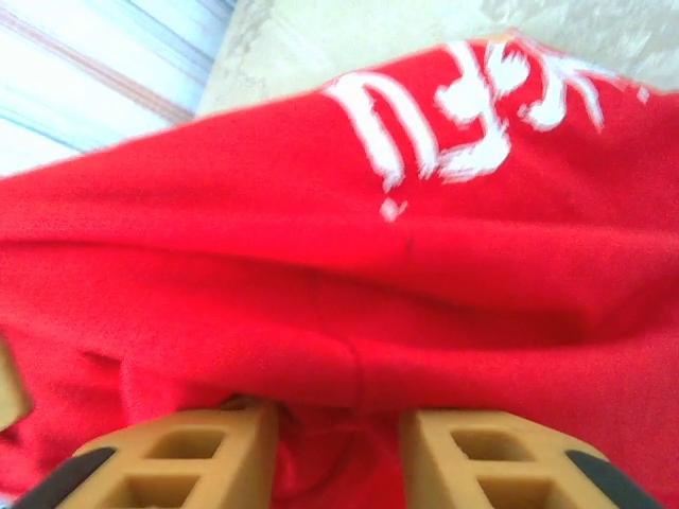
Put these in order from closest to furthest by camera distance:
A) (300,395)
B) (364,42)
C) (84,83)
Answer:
(300,395)
(364,42)
(84,83)

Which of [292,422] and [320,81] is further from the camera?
[320,81]

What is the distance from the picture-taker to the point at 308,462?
0.275 feet

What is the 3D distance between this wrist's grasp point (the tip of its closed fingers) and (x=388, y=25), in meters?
0.419

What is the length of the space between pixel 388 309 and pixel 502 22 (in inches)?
13.16

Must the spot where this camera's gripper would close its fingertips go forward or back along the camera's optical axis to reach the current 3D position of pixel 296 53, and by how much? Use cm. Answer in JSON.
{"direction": "forward", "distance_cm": 42.2}

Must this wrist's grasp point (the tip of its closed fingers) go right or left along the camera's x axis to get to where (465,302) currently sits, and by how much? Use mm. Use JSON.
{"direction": "right", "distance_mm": 27}

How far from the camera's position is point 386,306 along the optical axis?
0.086m

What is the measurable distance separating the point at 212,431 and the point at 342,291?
34 mm

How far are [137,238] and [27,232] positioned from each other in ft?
0.060

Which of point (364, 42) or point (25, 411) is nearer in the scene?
point (25, 411)

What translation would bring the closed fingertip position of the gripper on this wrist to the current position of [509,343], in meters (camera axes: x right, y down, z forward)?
(0.038, -0.013, 0.000)

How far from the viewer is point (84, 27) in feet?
1.932

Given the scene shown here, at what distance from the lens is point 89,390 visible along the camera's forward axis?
76 mm

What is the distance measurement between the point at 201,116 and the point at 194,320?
0.638 meters

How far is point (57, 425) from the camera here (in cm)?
7.6

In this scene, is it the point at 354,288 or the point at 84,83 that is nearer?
the point at 354,288

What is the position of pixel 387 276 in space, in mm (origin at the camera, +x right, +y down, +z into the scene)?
(10, 5, 84)

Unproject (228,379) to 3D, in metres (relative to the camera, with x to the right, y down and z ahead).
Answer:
(-0.018, 0.021, 0.070)

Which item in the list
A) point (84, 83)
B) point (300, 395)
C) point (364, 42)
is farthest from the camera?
point (84, 83)

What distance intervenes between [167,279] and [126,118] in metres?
0.677

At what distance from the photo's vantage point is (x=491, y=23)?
0.336m

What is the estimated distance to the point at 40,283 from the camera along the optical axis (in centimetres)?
7.1

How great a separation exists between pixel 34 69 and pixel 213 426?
0.680 metres

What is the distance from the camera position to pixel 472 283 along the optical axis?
8.9cm

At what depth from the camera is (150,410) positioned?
2.93 inches

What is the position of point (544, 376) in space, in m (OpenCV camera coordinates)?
(0.042, 0.025, 0.083)
